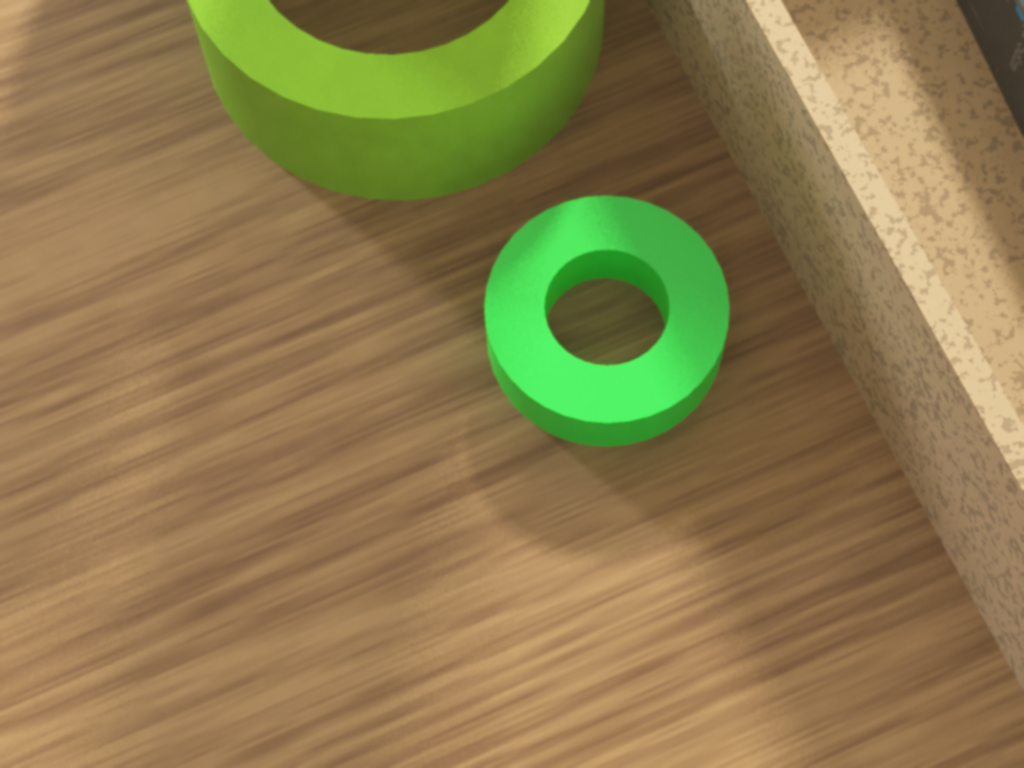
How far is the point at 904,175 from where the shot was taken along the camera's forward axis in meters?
0.58

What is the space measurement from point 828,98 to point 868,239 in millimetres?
35

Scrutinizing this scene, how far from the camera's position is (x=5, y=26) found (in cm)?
60.3

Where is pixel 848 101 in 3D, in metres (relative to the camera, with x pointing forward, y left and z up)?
(0.587, -0.091, 0.077)

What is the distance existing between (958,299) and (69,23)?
255 mm

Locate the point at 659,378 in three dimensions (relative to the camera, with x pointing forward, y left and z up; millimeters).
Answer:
(543, -37, 1)

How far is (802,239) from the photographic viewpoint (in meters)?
0.55

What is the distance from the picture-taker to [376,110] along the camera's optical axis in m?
0.54

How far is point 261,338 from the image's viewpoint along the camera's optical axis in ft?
1.87

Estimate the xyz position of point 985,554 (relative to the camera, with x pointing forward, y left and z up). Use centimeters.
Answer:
(51.7, -11.3, -4.1)

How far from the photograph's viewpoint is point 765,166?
0.56 m

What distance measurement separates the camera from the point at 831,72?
0.59m

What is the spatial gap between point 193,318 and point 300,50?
78 millimetres

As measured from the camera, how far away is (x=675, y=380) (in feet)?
1.78

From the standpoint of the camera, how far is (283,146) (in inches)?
22.50

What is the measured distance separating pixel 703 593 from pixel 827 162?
0.372 ft

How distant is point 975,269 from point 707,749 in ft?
0.48

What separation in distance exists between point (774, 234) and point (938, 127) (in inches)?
2.14
